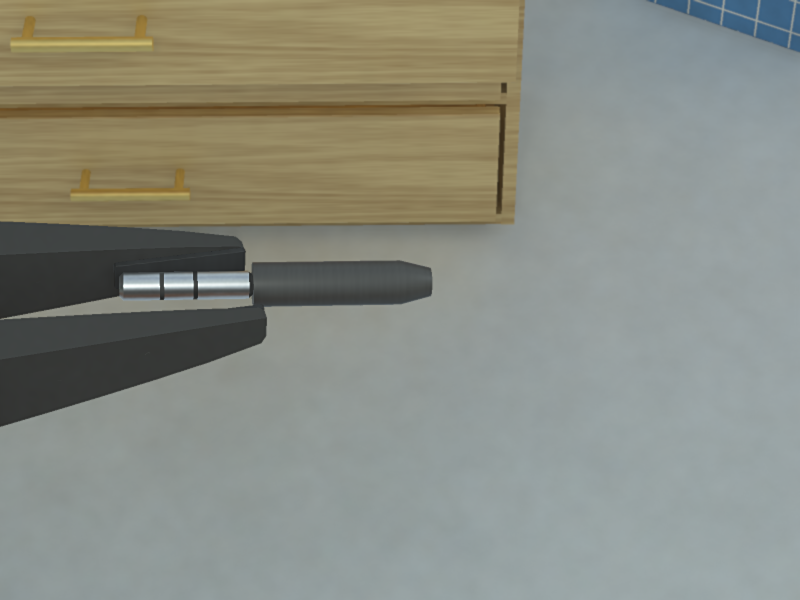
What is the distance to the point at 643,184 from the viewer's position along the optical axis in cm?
198.9

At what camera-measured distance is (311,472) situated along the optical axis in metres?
1.73

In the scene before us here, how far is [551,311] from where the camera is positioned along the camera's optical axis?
1.87 m

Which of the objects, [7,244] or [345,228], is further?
[345,228]

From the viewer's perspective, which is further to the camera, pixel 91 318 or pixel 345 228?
pixel 345 228

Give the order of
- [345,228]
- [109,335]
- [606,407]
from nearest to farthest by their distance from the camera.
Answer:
[109,335], [606,407], [345,228]

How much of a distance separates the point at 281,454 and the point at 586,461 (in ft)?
0.80

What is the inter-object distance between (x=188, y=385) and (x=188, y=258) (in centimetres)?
131.7

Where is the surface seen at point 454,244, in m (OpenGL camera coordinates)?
(0.048, 0.049, -1.929)

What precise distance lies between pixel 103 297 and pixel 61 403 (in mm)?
35

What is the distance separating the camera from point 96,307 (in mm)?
1870

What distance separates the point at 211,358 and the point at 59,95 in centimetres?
138.2

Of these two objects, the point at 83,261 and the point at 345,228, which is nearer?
the point at 83,261

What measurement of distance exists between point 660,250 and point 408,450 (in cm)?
32.8

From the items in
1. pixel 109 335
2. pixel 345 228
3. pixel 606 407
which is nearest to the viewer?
pixel 109 335

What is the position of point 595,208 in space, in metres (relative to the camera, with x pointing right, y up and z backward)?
(0.176, 0.083, -1.965)

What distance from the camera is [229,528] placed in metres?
1.69

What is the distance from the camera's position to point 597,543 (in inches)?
66.06

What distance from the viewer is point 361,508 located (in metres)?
1.70

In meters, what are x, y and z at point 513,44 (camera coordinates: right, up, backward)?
(0.084, 0.189, -1.609)

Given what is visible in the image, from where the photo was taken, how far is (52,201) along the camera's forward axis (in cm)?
190.8

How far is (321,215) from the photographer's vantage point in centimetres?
192.4
